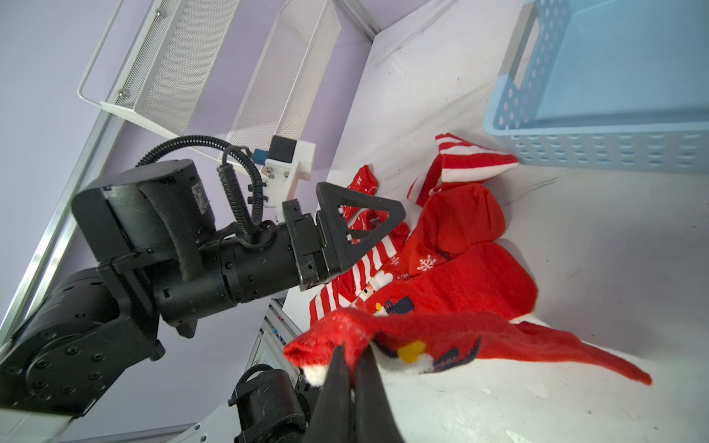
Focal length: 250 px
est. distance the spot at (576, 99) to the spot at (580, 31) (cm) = 8.6
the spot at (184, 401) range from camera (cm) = 54.8
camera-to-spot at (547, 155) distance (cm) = 25.4
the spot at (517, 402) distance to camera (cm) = 23.4
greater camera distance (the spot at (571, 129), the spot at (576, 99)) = spot at (576, 99)
